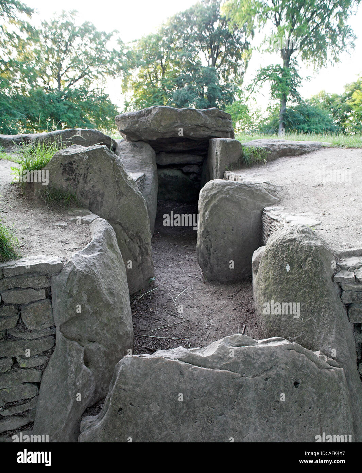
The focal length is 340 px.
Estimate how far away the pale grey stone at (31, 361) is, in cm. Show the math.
Edges: (16, 361), (47, 359)
True size ≈ 22.9 cm
Size in the image = √((47 − 16)² + (361 − 359)²) = 31 px
Depth = focal length × true size / size in the image = 340 × 22.9 / 31 = 251.2 cm
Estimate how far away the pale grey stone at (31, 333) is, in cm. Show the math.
Edges: (7, 329), (52, 334)
True size ≈ 34.8 cm
Size in the image = √((52 − 7)² + (334 − 329)²) = 45 px
Depth = focal length × true size / size in the image = 340 × 34.8 / 45 = 262.9 cm
